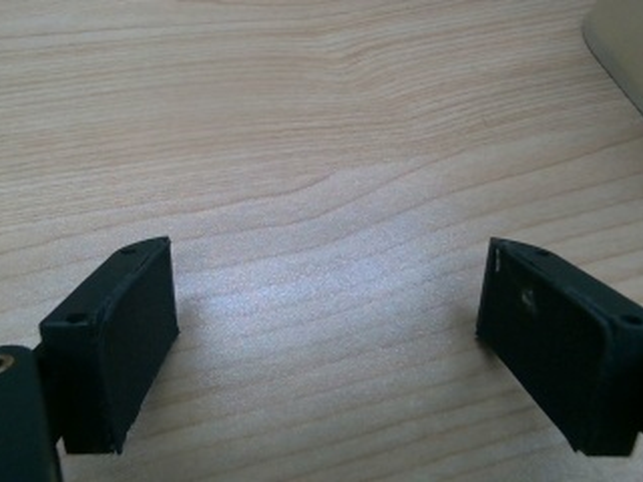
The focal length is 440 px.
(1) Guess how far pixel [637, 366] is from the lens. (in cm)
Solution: 6.6cm
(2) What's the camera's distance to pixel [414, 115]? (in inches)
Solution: 5.6in
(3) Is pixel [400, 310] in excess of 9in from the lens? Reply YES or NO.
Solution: NO
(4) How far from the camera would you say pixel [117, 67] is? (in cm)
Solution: 14.1cm
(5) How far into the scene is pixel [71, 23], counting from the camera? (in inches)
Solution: 5.9in
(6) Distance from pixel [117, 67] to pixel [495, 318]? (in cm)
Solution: 13.7cm
